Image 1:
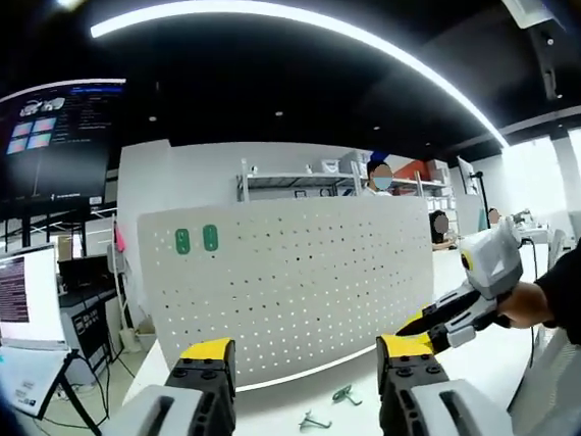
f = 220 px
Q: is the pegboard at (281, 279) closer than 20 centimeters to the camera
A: No
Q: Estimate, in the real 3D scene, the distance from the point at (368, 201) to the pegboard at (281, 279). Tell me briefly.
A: Estimated: 26 centimeters.
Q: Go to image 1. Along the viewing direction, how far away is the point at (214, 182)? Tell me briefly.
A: Roughly 281 centimeters from the viewpoint.
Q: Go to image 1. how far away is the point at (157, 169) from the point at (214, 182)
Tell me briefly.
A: About 87 centimeters.
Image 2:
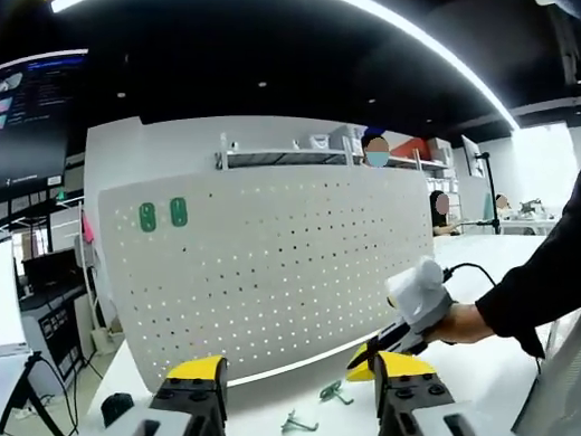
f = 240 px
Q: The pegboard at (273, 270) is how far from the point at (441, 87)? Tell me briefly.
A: About 394 centimeters, straight-line.
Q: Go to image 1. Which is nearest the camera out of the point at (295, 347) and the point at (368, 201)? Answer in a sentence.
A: The point at (295, 347) is nearer the lens.
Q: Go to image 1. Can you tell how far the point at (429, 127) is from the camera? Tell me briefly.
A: 316 centimeters or so.
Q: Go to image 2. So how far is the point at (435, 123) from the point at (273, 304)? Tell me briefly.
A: Around 496 centimeters.
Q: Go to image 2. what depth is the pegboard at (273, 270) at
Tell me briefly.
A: 39 centimeters.
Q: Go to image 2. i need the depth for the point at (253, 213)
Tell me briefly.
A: 38 centimeters, roughly.
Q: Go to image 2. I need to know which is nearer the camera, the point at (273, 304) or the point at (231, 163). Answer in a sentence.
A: That would be the point at (273, 304).
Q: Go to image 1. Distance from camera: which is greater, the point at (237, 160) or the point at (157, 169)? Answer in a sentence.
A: The point at (237, 160), it's more distant.
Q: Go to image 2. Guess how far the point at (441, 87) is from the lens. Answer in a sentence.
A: Its depth is about 270 centimeters.
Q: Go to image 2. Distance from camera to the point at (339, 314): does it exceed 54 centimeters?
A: No
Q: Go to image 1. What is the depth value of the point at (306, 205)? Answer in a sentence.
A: The depth is 42 centimeters.
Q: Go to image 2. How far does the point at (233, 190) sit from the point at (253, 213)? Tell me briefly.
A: 5 centimeters
